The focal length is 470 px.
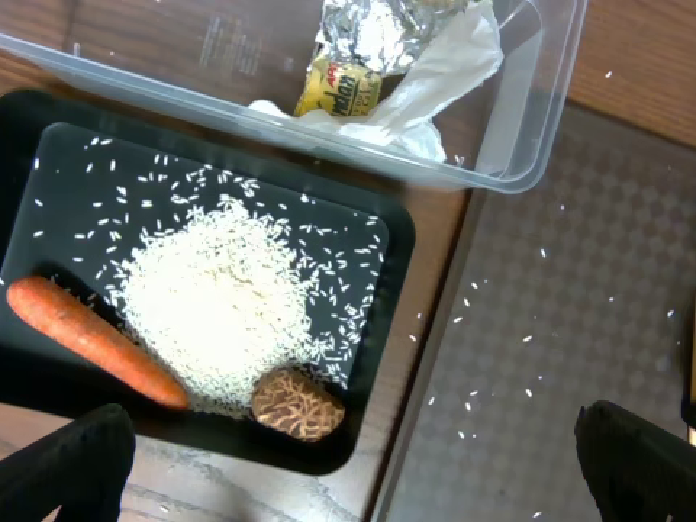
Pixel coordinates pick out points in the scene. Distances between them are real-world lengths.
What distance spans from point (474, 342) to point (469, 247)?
0.072 meters

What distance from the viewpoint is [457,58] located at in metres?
0.273

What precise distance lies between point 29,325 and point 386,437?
0.262 metres

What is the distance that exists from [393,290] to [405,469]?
0.444ft

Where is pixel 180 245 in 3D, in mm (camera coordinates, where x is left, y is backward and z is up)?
(117, -331, 11)

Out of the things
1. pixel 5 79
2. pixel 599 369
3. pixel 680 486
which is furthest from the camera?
pixel 599 369

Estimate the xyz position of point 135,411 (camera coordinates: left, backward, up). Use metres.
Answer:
(0.145, -0.324, -0.103)

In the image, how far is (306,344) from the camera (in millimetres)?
340

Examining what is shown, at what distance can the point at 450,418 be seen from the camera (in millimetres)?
351

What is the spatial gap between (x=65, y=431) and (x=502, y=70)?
34.6cm

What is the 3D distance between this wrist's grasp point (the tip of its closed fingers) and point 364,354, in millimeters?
246

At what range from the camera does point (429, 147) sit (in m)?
0.315

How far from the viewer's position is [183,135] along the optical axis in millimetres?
318

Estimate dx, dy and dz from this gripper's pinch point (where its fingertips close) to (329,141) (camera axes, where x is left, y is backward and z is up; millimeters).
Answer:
(11, -165, 100)

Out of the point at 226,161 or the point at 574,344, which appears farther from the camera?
the point at 574,344

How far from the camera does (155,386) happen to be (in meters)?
0.318

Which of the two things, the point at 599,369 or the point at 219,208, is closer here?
the point at 219,208

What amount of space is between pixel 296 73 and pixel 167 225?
14.1 cm

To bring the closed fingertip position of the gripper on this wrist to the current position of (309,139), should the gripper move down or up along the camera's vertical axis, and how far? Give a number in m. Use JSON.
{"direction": "up", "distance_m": 0.104}

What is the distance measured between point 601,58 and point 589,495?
1.117 ft

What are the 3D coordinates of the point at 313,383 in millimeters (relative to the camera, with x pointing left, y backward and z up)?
(24, -330, -86)

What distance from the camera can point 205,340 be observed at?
333mm

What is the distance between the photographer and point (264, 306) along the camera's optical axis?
337 mm

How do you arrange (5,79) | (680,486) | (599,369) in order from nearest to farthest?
(680,486), (5,79), (599,369)

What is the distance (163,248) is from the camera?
0.330 m

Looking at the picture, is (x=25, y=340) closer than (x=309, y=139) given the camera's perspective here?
No

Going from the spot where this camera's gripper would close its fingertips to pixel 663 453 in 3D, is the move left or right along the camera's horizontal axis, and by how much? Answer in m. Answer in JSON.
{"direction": "right", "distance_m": 0.047}
